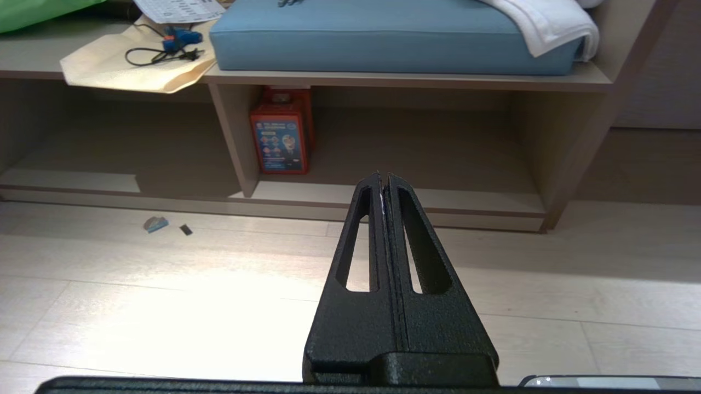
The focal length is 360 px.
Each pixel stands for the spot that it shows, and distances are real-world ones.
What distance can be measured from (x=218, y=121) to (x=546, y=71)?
1.00m

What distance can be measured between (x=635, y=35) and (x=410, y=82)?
388mm

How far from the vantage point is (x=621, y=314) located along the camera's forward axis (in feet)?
2.57

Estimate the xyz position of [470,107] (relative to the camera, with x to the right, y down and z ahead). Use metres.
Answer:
(0.414, -0.324, 1.248)

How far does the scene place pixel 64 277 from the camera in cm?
88.5

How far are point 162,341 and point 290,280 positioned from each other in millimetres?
301

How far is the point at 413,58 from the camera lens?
0.69 meters

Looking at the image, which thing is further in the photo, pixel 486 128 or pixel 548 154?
pixel 486 128

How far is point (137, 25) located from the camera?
0.90m

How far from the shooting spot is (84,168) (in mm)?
1078

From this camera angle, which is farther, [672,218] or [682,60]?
[682,60]

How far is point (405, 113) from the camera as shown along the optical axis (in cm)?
124.1

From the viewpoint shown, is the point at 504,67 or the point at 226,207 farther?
the point at 226,207

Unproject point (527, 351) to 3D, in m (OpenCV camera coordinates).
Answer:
(0.364, 0.315, 0.734)

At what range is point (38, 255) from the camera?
36.87 inches

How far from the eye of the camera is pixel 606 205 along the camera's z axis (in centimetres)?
100.8

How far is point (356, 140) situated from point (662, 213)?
892 millimetres

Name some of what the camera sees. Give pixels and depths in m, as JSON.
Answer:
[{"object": "pale plank floor", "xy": [164, 306], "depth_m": 0.822}]
